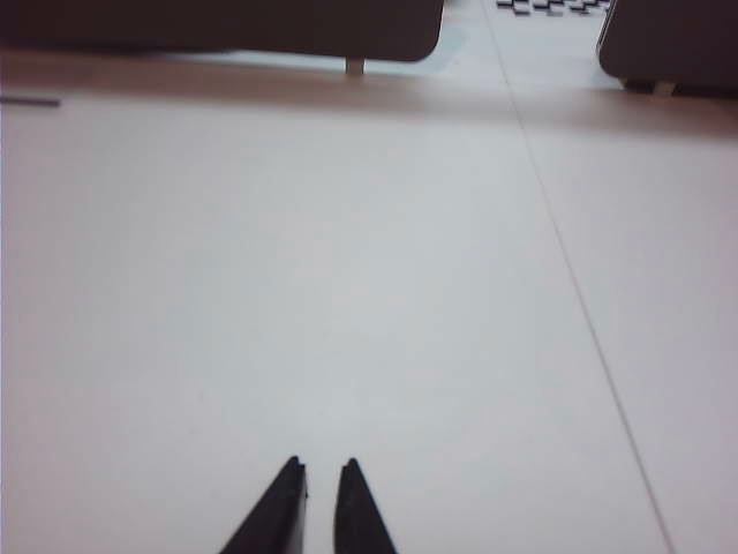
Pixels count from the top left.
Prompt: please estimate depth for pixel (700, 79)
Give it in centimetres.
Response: 67.8 centimetres

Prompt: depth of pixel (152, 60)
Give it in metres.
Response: 0.683 metres

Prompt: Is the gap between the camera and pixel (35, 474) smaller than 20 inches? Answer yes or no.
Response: yes

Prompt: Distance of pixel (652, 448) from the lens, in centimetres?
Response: 32.7 centimetres

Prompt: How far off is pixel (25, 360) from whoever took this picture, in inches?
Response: 13.6 inches

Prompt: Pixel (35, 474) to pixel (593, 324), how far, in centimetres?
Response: 37.8 centimetres

